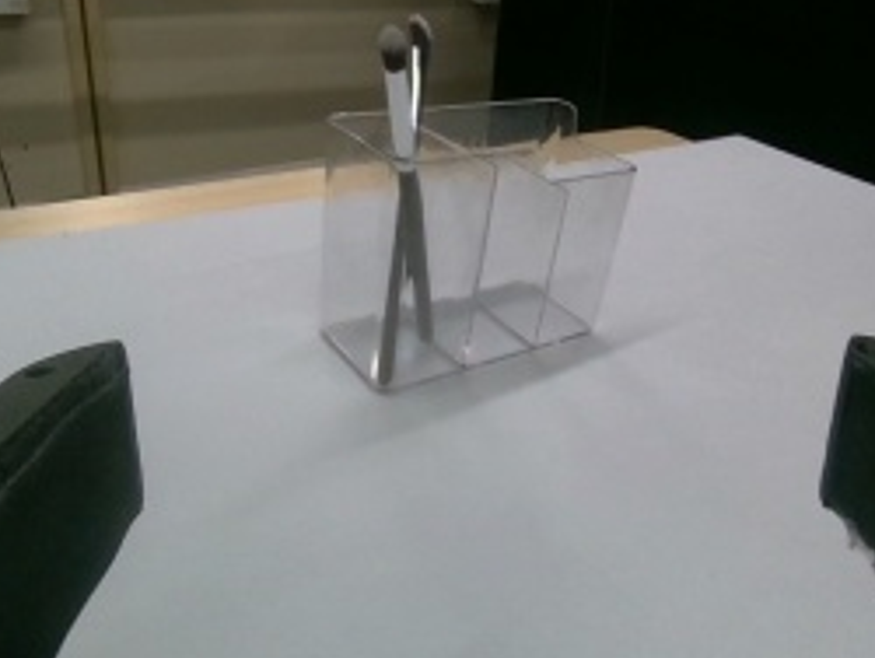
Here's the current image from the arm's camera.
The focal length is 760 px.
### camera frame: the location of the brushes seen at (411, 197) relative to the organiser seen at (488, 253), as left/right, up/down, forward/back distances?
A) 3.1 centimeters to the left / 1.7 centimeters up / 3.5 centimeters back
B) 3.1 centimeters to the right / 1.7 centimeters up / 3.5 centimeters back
A

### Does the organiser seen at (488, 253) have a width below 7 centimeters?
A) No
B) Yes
A

